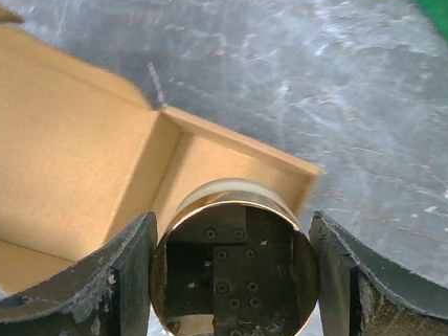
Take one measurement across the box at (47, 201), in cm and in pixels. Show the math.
Physical size ≈ 11.9 cm
Edge pixels: (3, 289), (112, 74)
Apparent size = √((112 - 3)² + (289 - 74)²) = 241 px
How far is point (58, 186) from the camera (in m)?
0.23
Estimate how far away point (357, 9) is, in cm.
30.6
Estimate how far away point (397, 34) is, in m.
0.30
